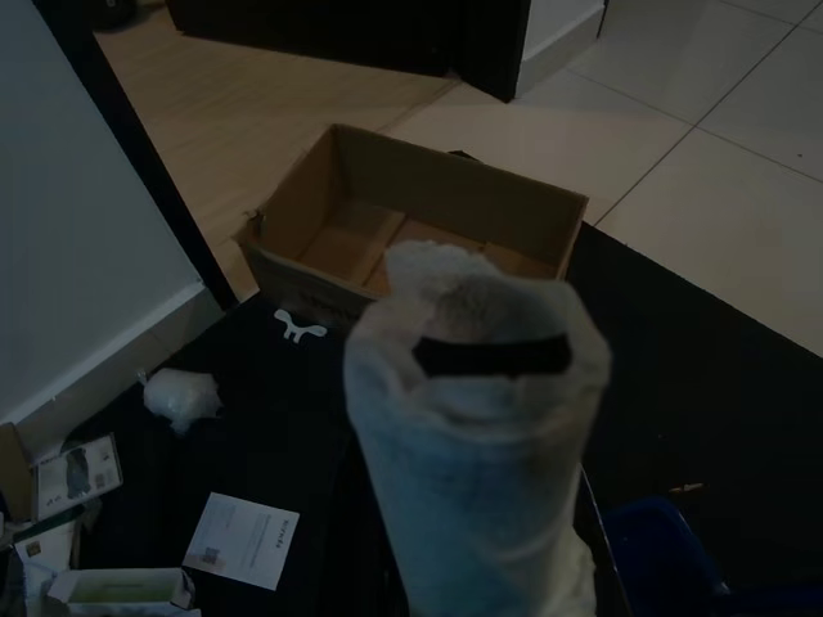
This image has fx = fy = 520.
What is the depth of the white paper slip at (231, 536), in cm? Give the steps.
True span ~ 12.3 cm
Edge pixels: (198, 527), (287, 552)
Span in pixels = sqrt((287 - 198)**2 + (552 - 527)**2) = 92 px
Distance = focal length * true span / span in pixels = 520 * 12.3 / 92 = 69.5 cm
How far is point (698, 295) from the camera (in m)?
0.870
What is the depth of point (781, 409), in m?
0.742
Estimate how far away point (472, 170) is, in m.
0.821
